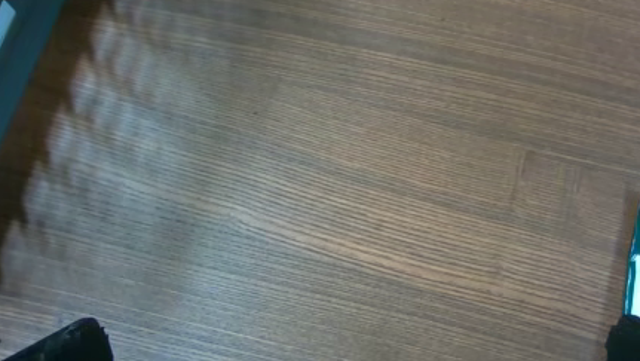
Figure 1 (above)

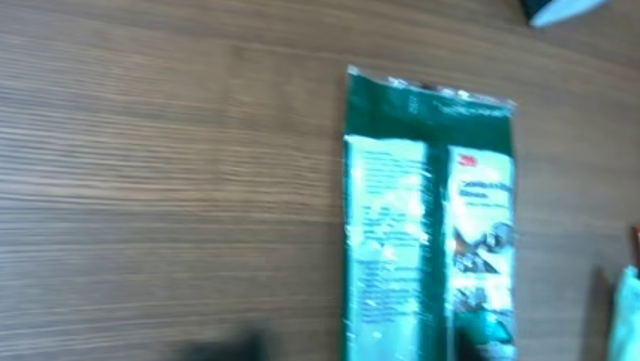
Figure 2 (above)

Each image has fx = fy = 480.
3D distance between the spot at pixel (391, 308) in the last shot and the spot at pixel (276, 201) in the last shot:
9.6 cm
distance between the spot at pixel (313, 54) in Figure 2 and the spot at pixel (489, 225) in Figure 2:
16.5 cm
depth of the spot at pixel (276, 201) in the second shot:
29.2 cm
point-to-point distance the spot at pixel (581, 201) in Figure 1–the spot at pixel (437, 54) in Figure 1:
13.2 cm
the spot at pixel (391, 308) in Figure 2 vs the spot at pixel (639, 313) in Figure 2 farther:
The spot at pixel (639, 313) in Figure 2
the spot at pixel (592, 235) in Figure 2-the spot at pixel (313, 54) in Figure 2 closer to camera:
The spot at pixel (313, 54) in Figure 2
